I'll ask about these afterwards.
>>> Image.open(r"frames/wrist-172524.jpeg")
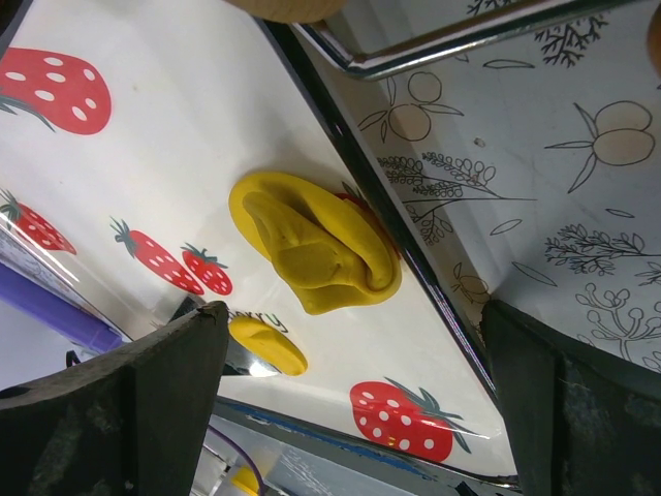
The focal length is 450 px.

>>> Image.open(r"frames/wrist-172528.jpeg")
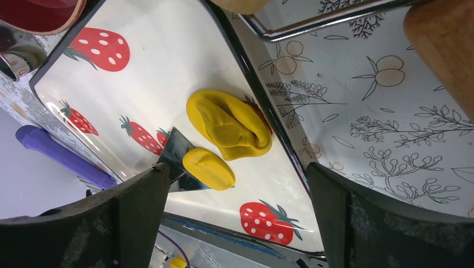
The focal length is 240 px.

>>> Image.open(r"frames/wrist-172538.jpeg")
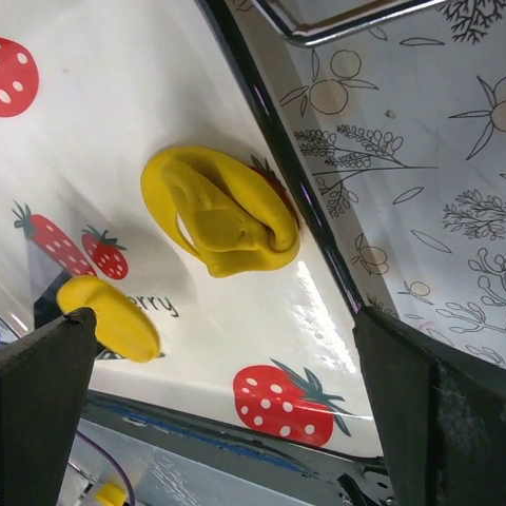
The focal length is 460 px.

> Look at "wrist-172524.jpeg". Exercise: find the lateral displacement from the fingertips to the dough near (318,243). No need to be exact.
1 cm left, approximately.
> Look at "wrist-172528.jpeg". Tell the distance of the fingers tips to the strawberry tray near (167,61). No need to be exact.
About 8 cm straight-line.
